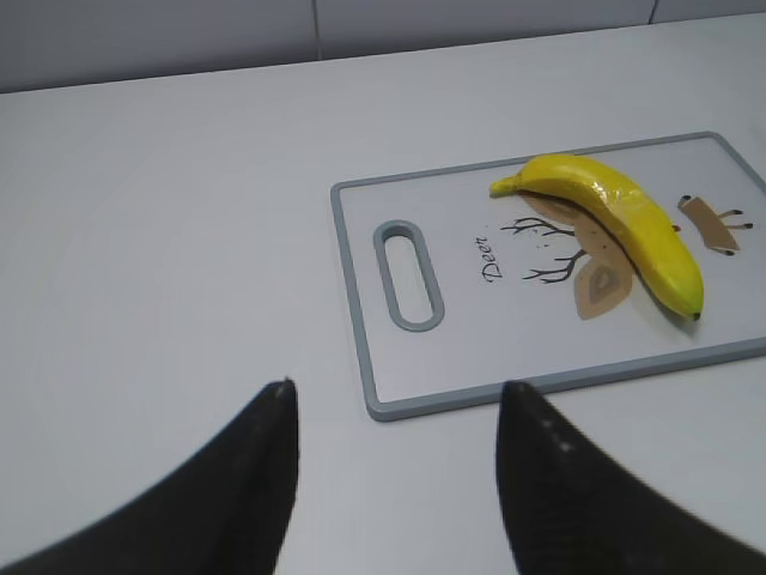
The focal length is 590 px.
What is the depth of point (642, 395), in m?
0.380
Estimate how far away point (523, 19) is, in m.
0.697
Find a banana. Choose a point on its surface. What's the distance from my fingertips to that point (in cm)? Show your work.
Where the fingertips would meet: pixel (396, 428), depth ≈ 12.0 cm
Banana: pixel (581, 180), depth ≈ 46.5 cm
Ahead = object depth − fingertip depth = 46.5 − 12.0 = 34.5 cm
Right of the fingertips ≈ 15.2 cm
Down from the fingertips ≈ -10.3 cm
Distance = √(ahead² + right² + down²) = √(34.5² + 15.2² + (-10.3)²) = 39.1 cm
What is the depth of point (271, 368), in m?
0.401
